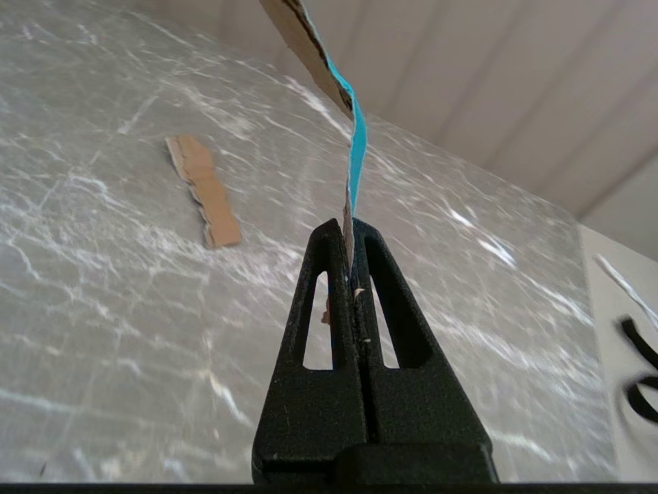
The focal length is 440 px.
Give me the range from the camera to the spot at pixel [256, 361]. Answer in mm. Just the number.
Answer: 325
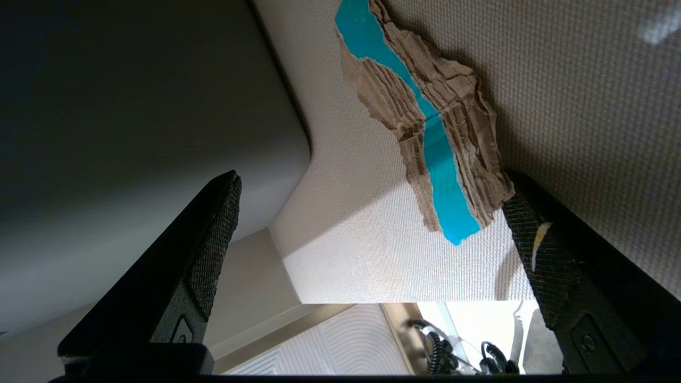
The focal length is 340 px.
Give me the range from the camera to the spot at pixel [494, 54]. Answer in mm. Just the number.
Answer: 113
